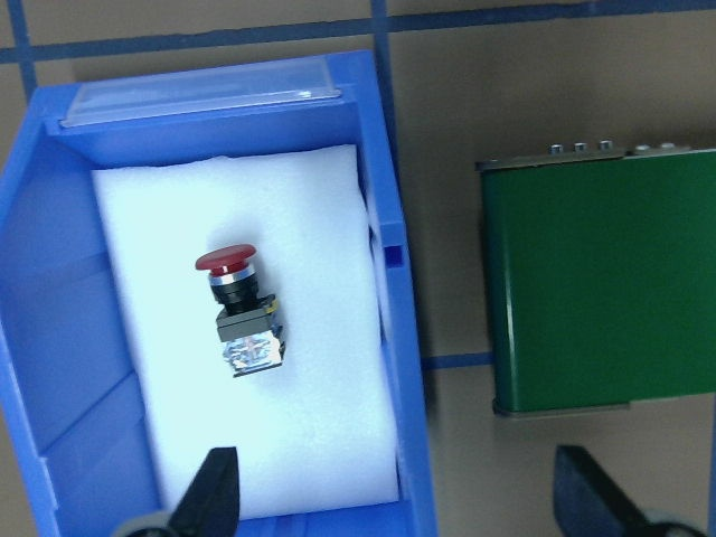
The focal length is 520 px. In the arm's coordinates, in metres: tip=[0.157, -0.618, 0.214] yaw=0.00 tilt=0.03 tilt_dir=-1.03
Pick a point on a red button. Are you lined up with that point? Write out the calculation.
Red button: pixel (229, 260)
Where the gripper would land: (377, 317)
Error right in the image ≈ -0.089 m
Error up in the image ≈ 0.044 m
Image right, in the arm's axes = (cos(yaw), sin(yaw)) = (cos(0.00), sin(0.00)) = (1.000, 0.000)
Image up, in the arm's axes = (-sin(yaw), cos(yaw)) = (0.000, 1.000)
Move = error right · image right + error up · image up = -0.089 · (1.000, 0.000) + 0.044 · (0.000, 1.000) = (-0.089, 0.044) m
Target = tip + move = (0.157, -0.618) + (-0.089, 0.044) = (0.068, -0.574) m
Distance to move = √((-0.089)² + 0.044²) = 0.099 m
Lined up (within 0.02 m)? 0.099 ≥ 0.02, so no
